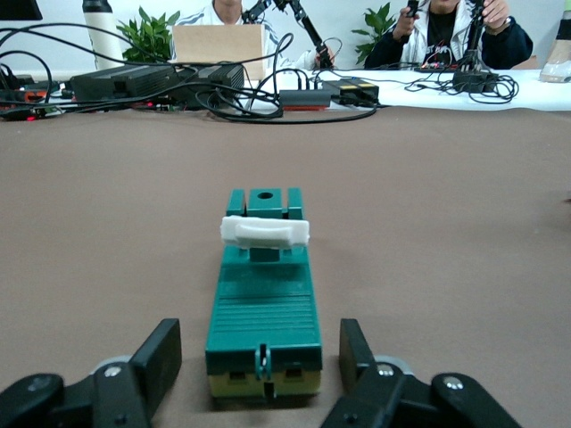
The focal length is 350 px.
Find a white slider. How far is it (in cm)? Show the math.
Location: (244, 232)
Endpoints: (220, 230), (309, 236)
Apparent span = sqrt((309 - 220)^2 + (236 - 230)^2) = 89 px
Actual span: about 3.9 cm
Distance from the camera = focal length * actual span / apparent span = 350 * 3.9 / 89 = 15.3 cm
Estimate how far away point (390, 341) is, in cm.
16.3
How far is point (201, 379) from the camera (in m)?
0.146
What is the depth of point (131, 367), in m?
0.112
